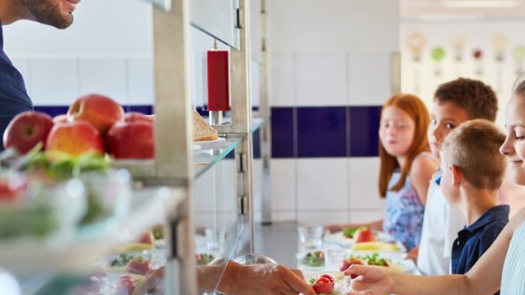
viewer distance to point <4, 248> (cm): 148
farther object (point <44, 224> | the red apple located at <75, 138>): red apple located at <75, 138>
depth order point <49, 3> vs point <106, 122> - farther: point <49, 3>
